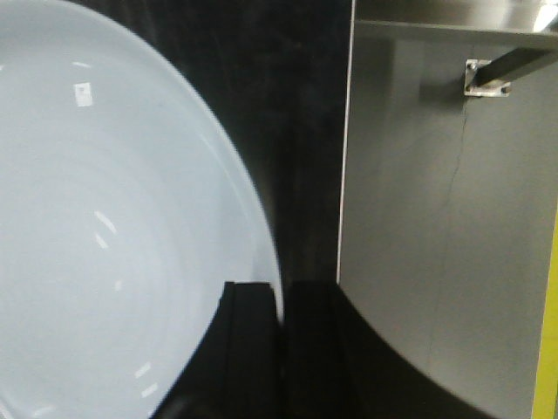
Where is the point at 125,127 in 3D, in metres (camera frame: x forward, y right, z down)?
(0.151, -0.053, -0.024)

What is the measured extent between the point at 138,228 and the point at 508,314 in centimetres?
111.9

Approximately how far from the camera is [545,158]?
1.034 metres

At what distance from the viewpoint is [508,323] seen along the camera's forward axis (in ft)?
3.463

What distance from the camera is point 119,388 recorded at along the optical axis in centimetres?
15.3

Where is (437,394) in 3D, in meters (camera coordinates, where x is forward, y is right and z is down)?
(0.070, 0.026, 0.032)

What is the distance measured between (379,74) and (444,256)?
46.3 cm

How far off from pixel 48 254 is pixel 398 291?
3.332ft

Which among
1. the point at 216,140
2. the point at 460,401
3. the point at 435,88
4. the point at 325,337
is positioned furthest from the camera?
the point at 435,88

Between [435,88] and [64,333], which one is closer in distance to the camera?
[64,333]

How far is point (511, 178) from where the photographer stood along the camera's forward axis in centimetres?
104.2

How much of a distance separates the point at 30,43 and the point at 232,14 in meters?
0.077

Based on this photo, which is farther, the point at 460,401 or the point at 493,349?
the point at 493,349

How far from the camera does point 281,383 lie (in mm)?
79

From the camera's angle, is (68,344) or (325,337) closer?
(325,337)

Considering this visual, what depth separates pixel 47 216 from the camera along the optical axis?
0.159 m

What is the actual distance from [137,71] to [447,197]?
100.3 cm

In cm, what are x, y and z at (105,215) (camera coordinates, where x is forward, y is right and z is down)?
(15.7, -6.2, 0.7)

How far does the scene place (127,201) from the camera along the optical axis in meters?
0.155

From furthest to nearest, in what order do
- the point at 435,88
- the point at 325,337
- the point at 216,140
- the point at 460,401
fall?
the point at 435,88 → the point at 216,140 → the point at 325,337 → the point at 460,401

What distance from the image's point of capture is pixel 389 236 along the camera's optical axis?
106.1 cm

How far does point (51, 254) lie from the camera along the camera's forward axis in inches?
6.26

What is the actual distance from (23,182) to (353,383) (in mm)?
140
